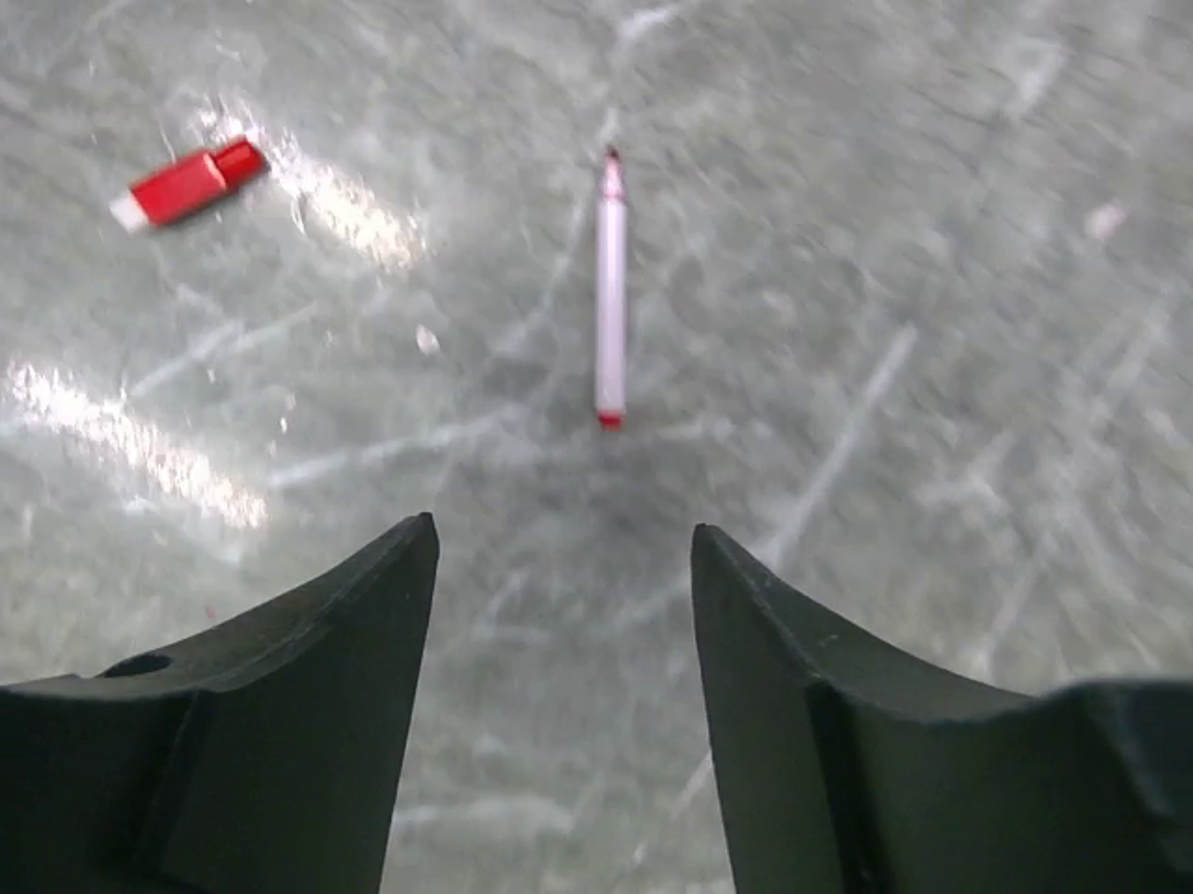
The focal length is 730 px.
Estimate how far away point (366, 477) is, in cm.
23.5
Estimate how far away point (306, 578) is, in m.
0.238
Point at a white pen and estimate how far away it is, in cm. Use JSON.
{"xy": [610, 209], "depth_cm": 23.2}
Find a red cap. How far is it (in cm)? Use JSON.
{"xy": [237, 162], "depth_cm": 20.1}
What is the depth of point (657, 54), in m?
0.227
